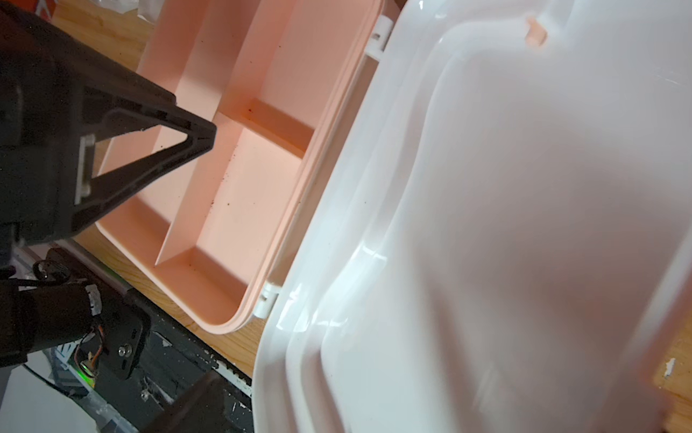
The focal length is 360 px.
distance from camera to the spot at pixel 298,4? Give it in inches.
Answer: Roughly 10.3 inches.
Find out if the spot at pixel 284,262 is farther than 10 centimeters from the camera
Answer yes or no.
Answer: Yes
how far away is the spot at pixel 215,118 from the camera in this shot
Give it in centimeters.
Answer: The spot at pixel 215,118 sits about 26.7 centimeters away.
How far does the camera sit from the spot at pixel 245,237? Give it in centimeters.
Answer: Close to 27.7 centimeters.
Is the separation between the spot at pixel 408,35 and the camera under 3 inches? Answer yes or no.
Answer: No
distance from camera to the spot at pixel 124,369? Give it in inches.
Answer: About 18.4 inches from the camera.
